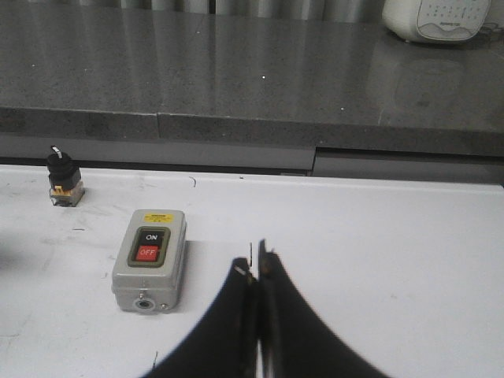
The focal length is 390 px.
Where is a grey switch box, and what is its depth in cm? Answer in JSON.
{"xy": [147, 268], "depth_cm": 35.3}
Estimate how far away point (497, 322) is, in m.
0.39
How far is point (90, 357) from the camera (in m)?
0.33
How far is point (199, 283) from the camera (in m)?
0.41
